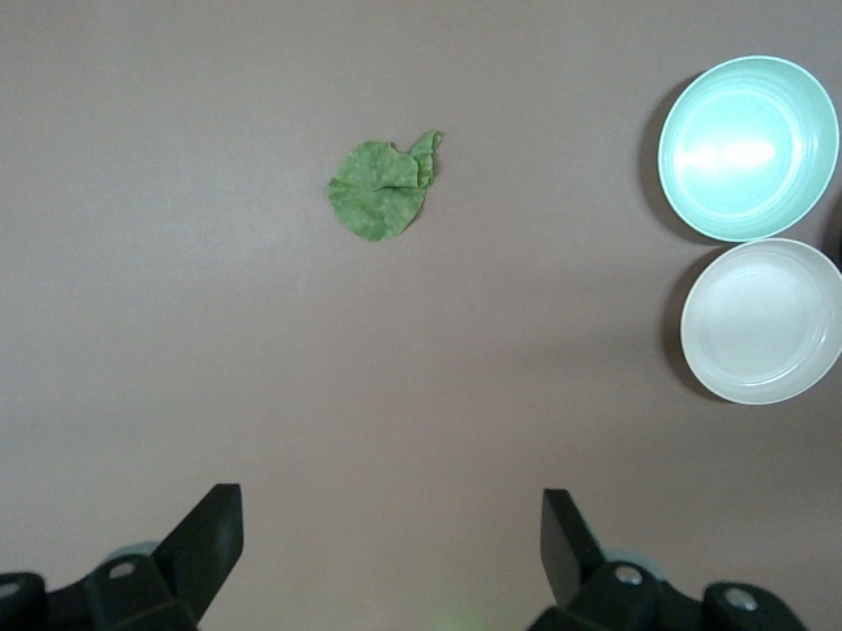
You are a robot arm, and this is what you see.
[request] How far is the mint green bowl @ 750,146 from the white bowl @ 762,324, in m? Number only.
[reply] 0.208
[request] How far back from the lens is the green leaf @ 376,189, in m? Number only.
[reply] 0.591
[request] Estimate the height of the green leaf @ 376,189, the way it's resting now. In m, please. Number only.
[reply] 0.021
